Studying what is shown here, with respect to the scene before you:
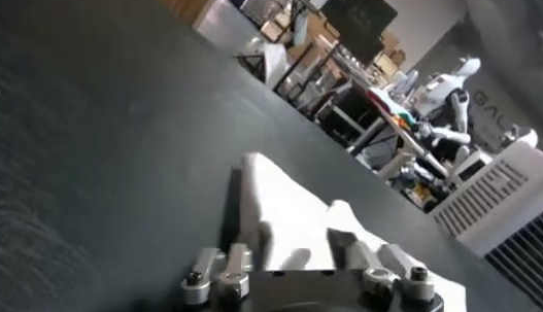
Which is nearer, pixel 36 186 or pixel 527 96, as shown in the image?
pixel 36 186

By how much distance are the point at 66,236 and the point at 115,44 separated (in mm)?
227

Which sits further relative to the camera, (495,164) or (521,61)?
(521,61)

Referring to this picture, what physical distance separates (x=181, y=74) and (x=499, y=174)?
1.532m

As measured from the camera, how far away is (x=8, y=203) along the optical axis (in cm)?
16.0

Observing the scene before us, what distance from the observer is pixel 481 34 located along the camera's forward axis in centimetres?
637.6

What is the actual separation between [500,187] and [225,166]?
4.848 ft

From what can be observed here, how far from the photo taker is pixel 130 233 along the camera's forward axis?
192 millimetres

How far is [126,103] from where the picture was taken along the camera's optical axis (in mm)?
276

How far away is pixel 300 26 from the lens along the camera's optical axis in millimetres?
3645

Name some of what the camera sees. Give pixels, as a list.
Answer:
- white shirt (303, 210)

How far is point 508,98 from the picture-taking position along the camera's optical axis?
6472 millimetres

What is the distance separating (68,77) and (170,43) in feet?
0.633

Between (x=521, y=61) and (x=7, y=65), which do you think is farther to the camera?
(x=521, y=61)

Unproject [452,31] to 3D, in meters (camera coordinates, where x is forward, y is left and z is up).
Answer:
(6.506, -3.569, 2.447)

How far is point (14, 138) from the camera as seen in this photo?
0.186 meters

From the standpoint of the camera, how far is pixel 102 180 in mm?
205

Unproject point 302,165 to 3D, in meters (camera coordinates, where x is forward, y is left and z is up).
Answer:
(0.434, -0.040, -0.012)
